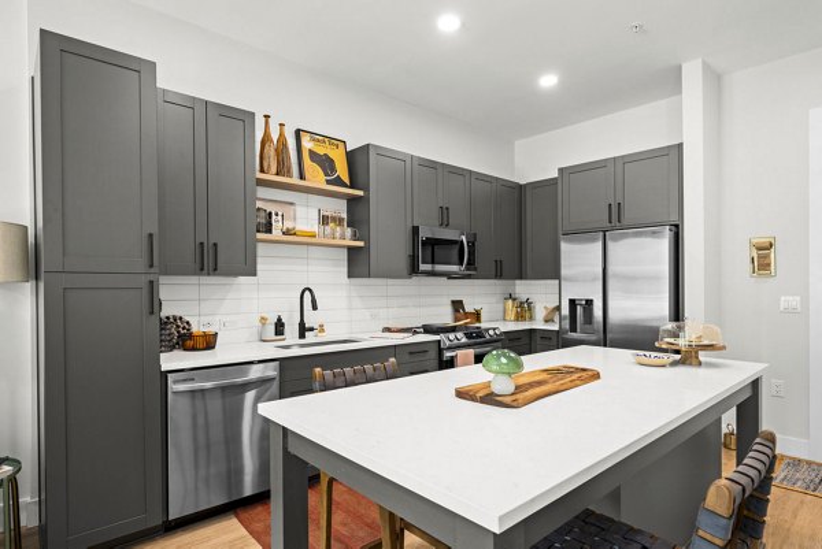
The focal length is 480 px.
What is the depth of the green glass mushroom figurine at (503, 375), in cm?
165.8
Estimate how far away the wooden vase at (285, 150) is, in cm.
343.2
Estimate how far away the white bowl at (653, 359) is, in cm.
232.0
